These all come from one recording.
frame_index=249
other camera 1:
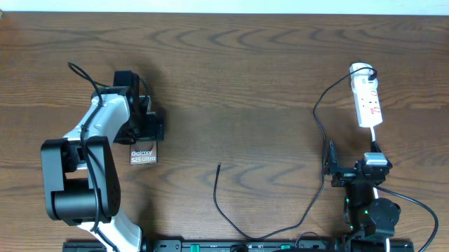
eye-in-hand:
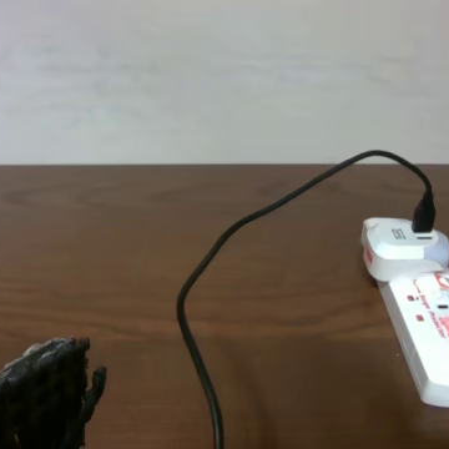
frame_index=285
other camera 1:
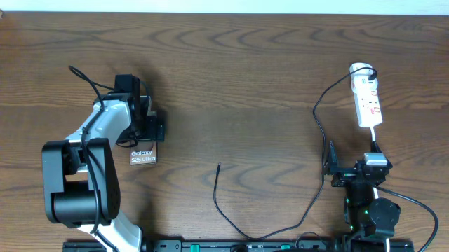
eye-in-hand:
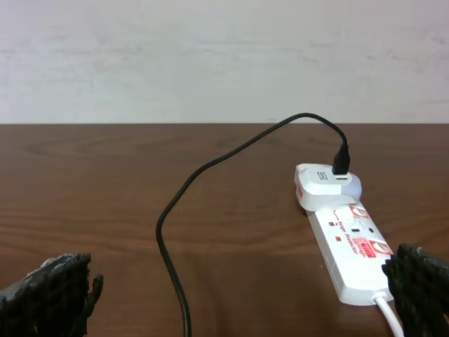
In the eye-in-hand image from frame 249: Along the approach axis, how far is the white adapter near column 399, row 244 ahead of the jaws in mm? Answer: 229mm.
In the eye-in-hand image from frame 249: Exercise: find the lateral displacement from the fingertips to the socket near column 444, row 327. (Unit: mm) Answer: Right 124mm.
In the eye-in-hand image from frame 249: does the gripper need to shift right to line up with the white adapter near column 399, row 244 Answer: Yes.
